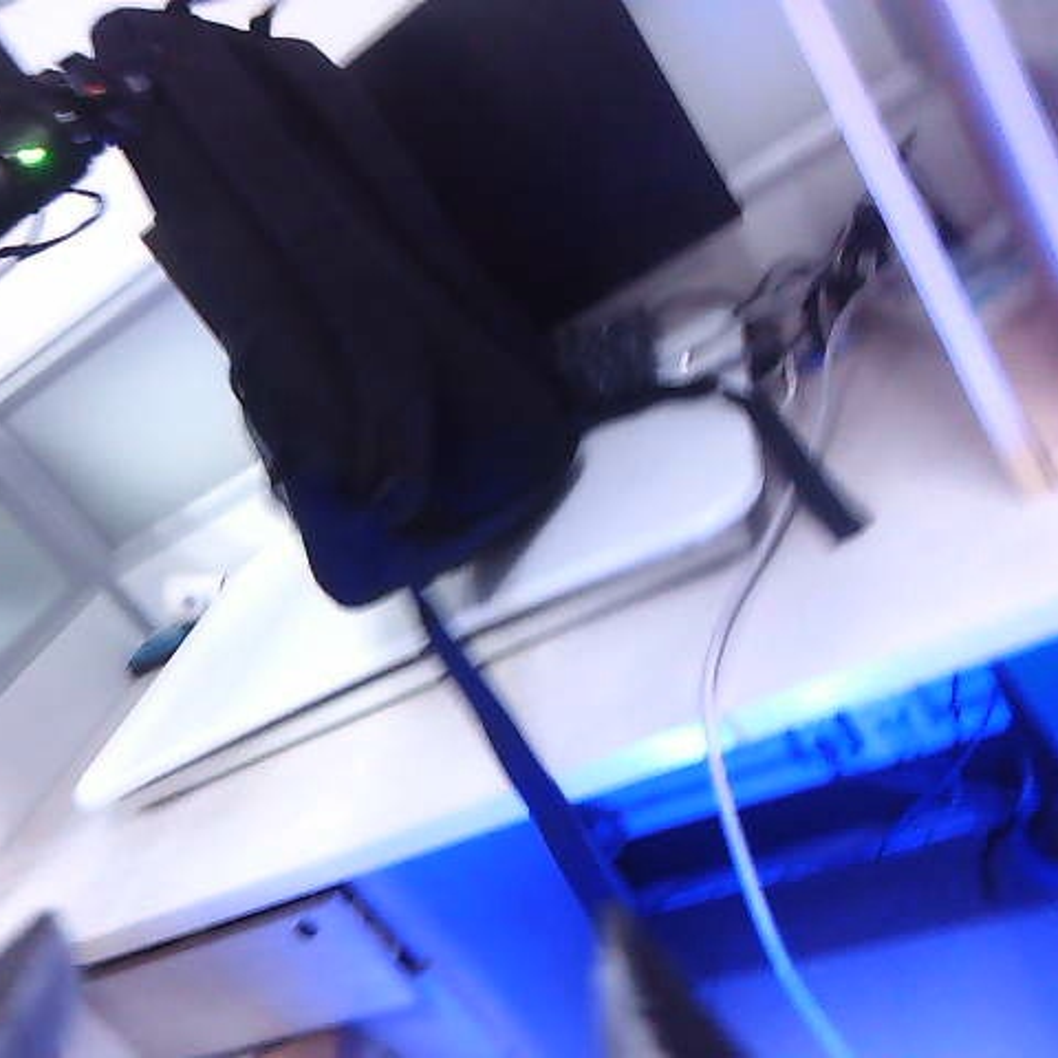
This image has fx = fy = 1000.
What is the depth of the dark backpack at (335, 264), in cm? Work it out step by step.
True size ≈ 20.9 cm
Opposite edges: (212, 326), (439, 213)
Apparent size = √((439 - 212)² + (326 - 213)²) = 254 px
Depth = focal length · true size / apparent size = 1000 · 20.9 / 254 = 82.3 cm
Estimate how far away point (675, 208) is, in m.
0.940
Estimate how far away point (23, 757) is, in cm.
124.8
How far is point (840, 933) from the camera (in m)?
1.337
